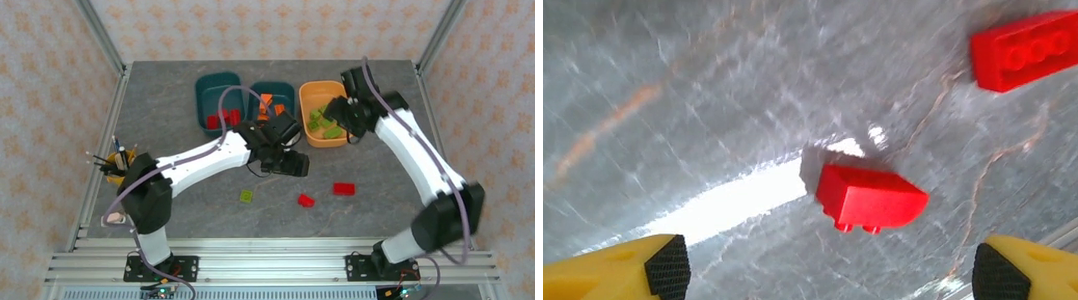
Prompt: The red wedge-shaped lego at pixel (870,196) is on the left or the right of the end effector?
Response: right

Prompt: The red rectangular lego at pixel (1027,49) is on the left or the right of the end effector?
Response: right

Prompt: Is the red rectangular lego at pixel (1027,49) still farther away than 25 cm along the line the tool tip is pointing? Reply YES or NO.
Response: NO

